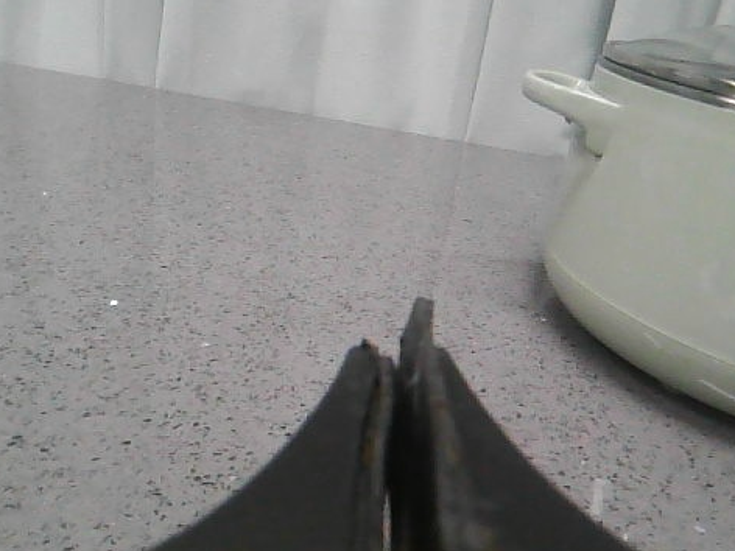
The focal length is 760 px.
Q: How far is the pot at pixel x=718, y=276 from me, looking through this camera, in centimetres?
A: around 29.7 centimetres
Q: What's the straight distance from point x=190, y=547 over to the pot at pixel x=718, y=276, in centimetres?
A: around 27.8 centimetres
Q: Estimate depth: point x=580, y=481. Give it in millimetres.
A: around 271 millimetres
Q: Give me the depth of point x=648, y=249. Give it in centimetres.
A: around 31.9 centimetres
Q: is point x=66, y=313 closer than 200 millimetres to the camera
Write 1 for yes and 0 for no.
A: 0
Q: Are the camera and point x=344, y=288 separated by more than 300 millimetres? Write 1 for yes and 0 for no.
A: 1
